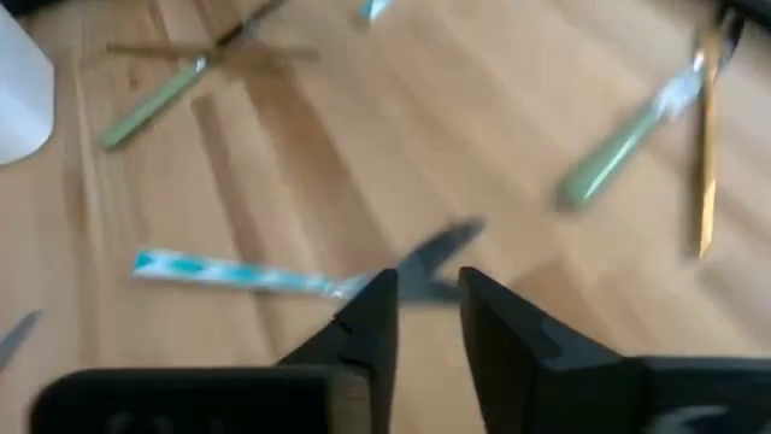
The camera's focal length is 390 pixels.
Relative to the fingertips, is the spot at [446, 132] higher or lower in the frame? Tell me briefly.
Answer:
The spot at [446, 132] is higher in the frame.
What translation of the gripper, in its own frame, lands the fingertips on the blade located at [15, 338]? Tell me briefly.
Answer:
0.234 m left, 0.092 m down and 0.093 m forward, gripper frame.
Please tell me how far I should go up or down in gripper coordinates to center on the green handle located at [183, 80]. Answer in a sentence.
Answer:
The up/down move of the end effector in its own frame that lines it up with the green handle located at [183, 80] is 0.049 m up.
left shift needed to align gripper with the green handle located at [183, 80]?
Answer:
Yes
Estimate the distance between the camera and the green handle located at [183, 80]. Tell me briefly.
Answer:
0.324 m, roughly.
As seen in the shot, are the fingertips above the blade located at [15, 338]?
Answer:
Yes.
